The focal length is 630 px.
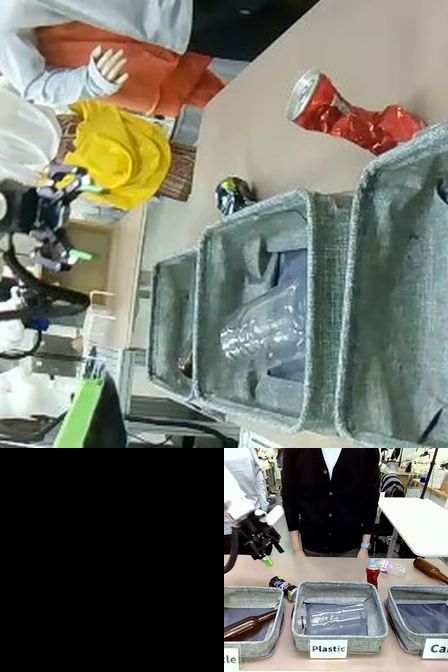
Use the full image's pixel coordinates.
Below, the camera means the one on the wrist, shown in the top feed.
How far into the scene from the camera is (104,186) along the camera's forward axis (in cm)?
265.2

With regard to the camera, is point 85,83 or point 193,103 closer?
point 85,83

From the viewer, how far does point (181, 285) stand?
1.102 meters

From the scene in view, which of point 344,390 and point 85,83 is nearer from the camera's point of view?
point 344,390

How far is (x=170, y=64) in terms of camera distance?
4.849ft

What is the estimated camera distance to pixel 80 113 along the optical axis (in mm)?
2559

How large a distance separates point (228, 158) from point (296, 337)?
0.476 meters

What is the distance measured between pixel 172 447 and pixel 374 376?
232.7cm

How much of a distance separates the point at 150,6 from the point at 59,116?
140.9cm

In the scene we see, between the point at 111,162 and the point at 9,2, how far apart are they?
4.726 feet

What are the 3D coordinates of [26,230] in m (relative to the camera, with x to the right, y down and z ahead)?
(-0.273, 0.009, 0.842)

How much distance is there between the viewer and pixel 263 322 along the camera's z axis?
2.476ft

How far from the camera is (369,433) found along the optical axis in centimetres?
45.2

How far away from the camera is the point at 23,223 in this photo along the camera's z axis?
839 millimetres

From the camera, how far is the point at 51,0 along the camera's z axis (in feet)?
3.873

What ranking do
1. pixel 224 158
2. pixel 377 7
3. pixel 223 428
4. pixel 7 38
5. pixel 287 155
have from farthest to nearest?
pixel 223 428 > pixel 7 38 > pixel 224 158 > pixel 287 155 > pixel 377 7

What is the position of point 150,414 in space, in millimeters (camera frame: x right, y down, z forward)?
(-318, 800, 2568)

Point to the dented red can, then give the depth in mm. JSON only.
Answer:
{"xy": [353, 115], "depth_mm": 528}
